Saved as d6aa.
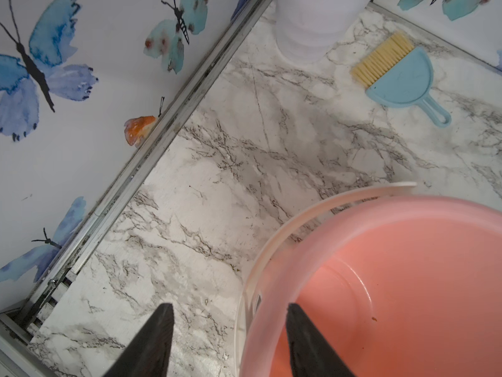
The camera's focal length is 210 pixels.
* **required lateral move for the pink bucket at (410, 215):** Right.
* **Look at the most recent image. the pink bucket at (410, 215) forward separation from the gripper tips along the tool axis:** 42 mm.
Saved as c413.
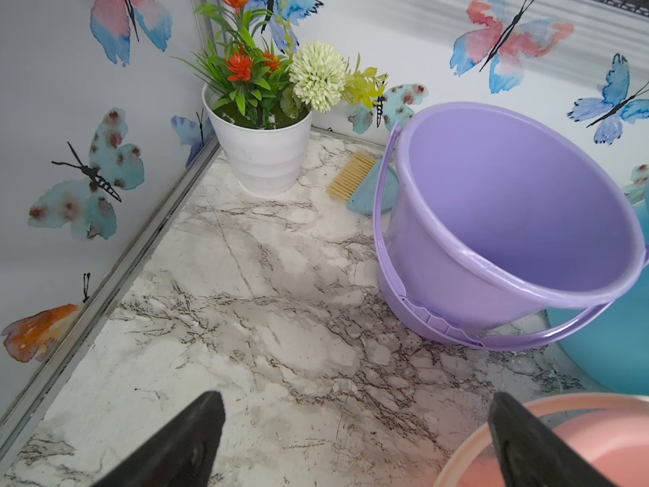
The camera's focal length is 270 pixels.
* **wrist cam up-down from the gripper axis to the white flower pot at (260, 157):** 32 mm up.
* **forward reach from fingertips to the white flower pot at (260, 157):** 277 mm.
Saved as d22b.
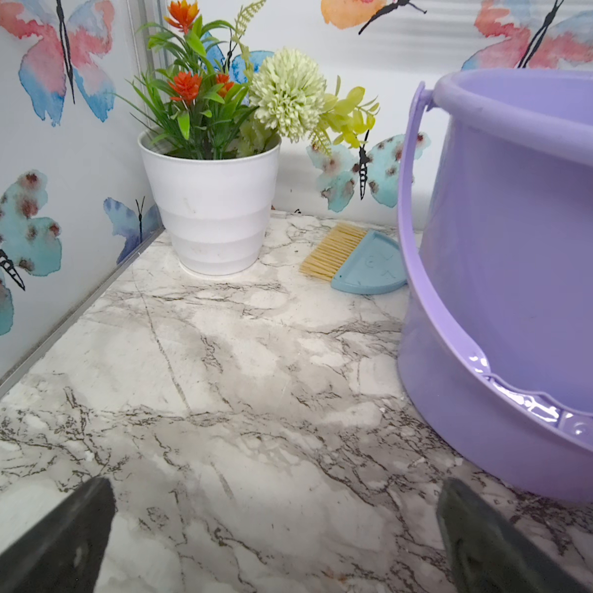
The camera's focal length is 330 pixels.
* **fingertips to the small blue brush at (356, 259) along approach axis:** 276 mm.
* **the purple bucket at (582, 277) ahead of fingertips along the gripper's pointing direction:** 41 mm.
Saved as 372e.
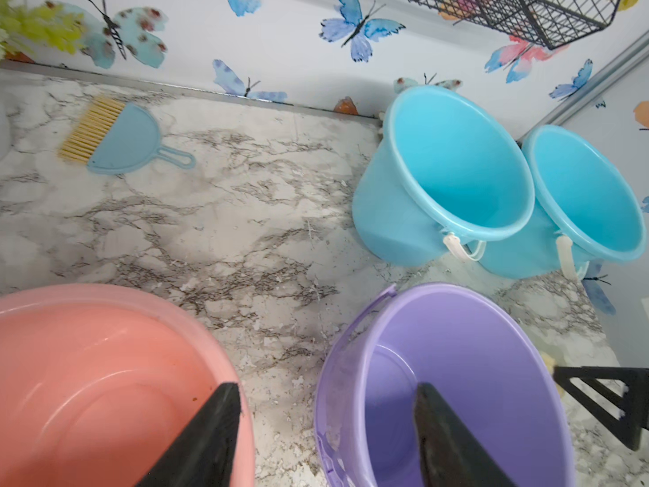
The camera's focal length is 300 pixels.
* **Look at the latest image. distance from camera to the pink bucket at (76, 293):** 181 mm.
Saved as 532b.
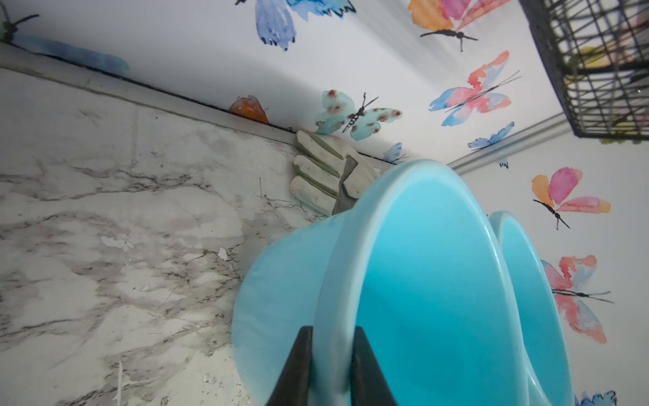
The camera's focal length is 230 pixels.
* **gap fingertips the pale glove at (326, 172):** 288 mm.
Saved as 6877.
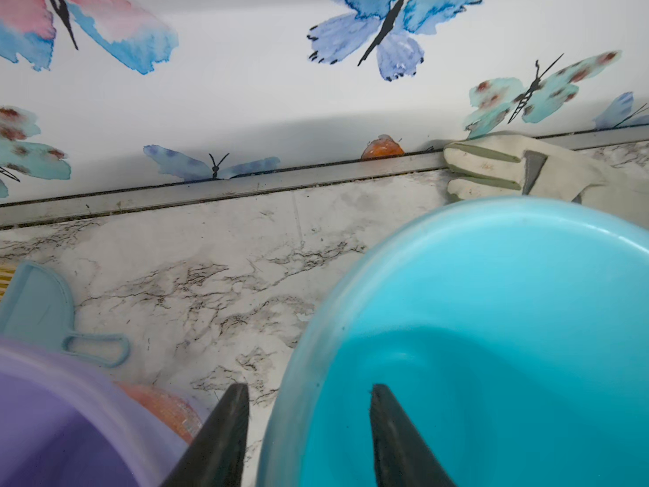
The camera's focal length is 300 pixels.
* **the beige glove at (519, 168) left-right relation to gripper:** Right.
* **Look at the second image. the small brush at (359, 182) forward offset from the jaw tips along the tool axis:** 378 mm.
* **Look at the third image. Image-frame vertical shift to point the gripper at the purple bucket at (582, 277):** Up.
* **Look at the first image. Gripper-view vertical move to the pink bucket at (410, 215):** Up.
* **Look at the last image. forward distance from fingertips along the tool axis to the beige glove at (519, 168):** 280 mm.
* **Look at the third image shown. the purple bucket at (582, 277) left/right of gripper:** Right.
